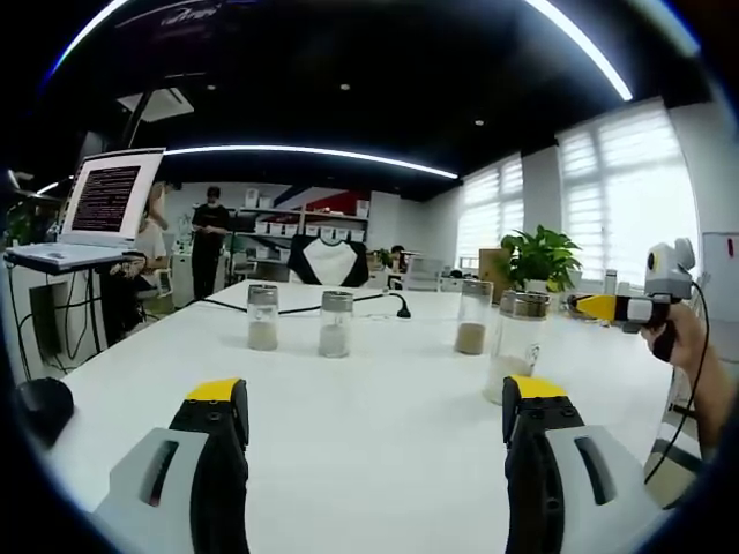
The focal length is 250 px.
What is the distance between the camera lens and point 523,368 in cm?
19.6

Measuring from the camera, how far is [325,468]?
0.119 metres

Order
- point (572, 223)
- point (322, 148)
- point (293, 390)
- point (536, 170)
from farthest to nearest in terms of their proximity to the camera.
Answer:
1. point (322, 148)
2. point (536, 170)
3. point (572, 223)
4. point (293, 390)

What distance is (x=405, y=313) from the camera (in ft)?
1.971

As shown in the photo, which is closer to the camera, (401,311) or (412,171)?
(401,311)

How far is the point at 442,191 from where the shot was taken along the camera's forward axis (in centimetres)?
474.4

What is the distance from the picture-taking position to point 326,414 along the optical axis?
0.600 ft

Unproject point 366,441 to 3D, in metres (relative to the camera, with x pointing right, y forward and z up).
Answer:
(-0.009, 0.153, -0.126)

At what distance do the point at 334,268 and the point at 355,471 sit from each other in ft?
4.069

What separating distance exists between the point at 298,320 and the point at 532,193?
10.009ft

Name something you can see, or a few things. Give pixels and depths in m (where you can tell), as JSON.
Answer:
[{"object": "white table", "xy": [381, 462], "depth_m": 0.131}, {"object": "black cable", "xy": [403, 309]}, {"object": "laptop", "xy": [110, 201]}, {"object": "potted plant", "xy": [536, 259], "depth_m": 0.794}]

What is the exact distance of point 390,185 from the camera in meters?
5.086

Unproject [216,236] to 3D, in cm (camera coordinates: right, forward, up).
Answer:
(-198.4, 248.4, 47.8)

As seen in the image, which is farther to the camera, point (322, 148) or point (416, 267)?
point (322, 148)

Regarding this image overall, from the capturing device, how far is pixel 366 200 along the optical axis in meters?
5.017

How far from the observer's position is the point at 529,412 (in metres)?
0.068

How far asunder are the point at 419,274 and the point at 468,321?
2.316 m

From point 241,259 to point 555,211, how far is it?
4429 mm
